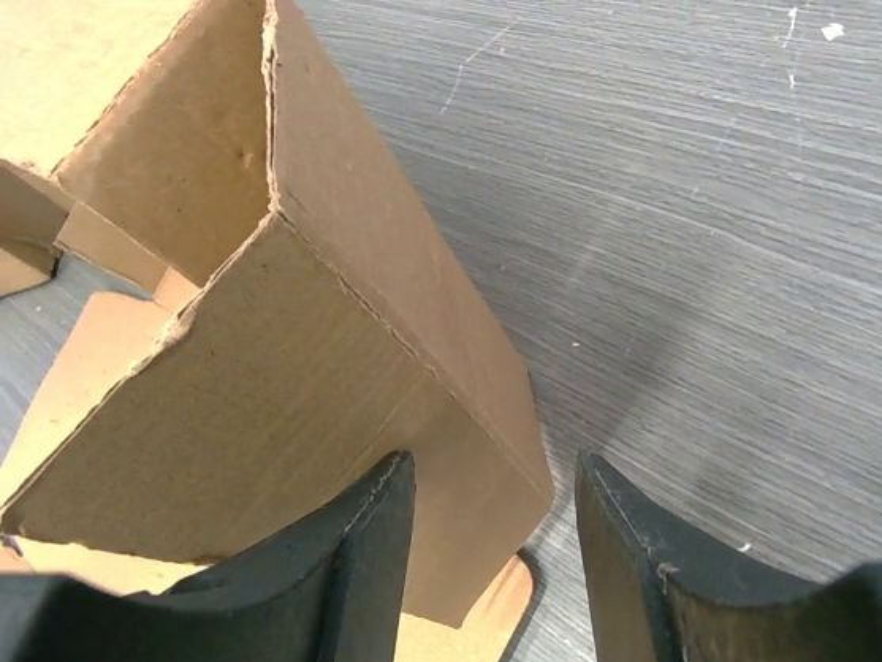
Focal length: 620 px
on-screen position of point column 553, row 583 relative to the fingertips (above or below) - below
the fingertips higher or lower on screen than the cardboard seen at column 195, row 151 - lower
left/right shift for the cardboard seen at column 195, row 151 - 6.6 centimeters to the left
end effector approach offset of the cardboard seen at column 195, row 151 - 4.8 centimeters
